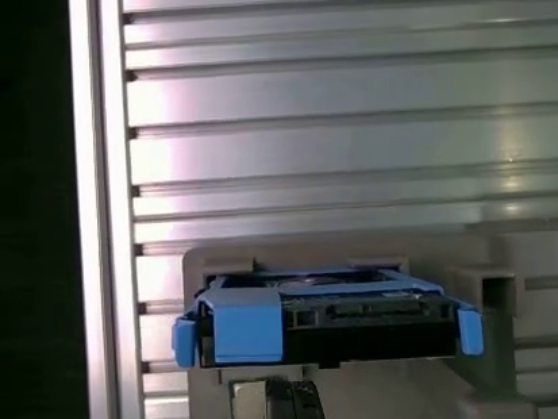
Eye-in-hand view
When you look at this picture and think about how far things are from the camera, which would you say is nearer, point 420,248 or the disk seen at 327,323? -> Comparing how far point 420,248 and the disk seen at 327,323 are from the camera, the nearer is the disk seen at 327,323.
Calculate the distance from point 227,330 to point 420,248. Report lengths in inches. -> Taking depth into account, point 227,330 and point 420,248 are 8 inches apart.
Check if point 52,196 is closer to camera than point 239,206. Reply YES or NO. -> NO.
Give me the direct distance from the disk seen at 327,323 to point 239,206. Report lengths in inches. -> A straight line from the disk seen at 327,323 to point 239,206 would be 7 inches long.
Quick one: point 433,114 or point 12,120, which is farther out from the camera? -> Given point 12,120 and point 433,114, the farther one from the lens is point 12,120.
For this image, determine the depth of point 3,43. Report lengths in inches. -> The z-distance from the camera to point 3,43 is 45 inches.
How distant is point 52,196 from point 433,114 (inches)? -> Between point 433,114 and point 52,196, the distance is 39 inches.
